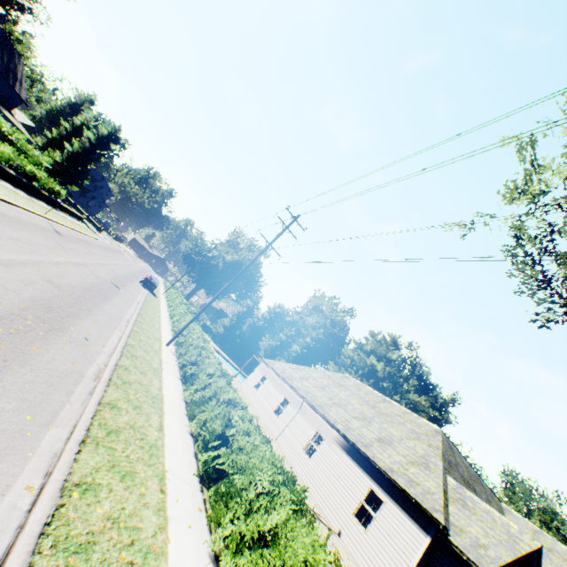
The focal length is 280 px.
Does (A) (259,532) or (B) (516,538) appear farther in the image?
(B) (516,538)

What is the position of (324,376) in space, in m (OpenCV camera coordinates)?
(3.79, 8.52, 26.08)

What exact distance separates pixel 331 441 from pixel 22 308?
1594 cm

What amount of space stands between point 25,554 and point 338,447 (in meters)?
15.7

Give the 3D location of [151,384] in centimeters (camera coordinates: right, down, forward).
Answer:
(-454, 345, 972)

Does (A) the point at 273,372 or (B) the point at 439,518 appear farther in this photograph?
(A) the point at 273,372

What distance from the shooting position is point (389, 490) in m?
12.8

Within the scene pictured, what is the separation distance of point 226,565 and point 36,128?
10511 centimetres

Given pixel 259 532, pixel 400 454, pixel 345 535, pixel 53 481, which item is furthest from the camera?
pixel 400 454

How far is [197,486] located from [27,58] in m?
71.4

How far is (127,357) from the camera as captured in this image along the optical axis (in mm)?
10008

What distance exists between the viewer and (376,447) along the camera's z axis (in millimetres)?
15148

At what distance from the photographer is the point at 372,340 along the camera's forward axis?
5553 cm

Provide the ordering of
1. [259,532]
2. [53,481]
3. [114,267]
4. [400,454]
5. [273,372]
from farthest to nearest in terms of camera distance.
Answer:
[114,267] → [273,372] → [400,454] → [259,532] → [53,481]

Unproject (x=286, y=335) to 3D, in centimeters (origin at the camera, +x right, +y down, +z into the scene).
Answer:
(62, 1042, 5700)

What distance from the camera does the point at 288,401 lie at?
22.5m

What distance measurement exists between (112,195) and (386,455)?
296 ft

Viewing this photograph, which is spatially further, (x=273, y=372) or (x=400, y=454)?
(x=273, y=372)

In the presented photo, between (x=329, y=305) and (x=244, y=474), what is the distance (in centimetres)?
6135

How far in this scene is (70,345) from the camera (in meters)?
7.71

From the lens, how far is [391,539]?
37.6 feet

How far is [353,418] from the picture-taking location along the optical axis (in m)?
18.2

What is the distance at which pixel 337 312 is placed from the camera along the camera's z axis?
65625mm
